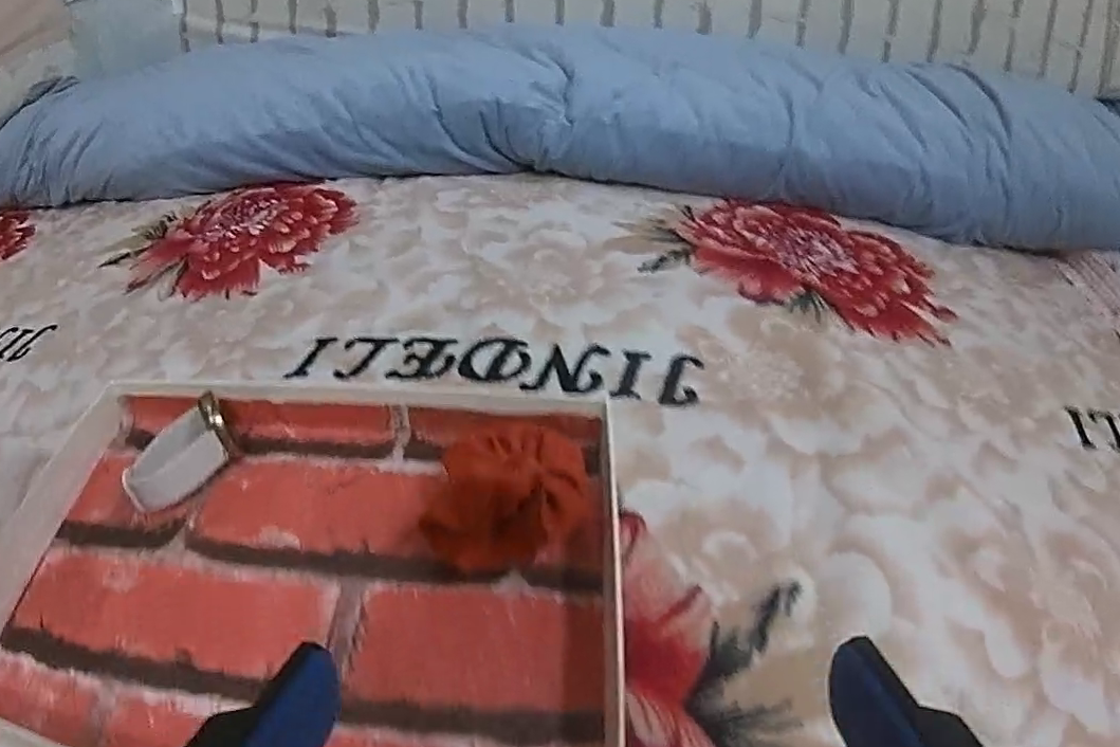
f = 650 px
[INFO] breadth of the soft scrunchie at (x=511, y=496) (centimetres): 7.9
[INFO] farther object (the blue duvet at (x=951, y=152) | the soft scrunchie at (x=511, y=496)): blue duvet
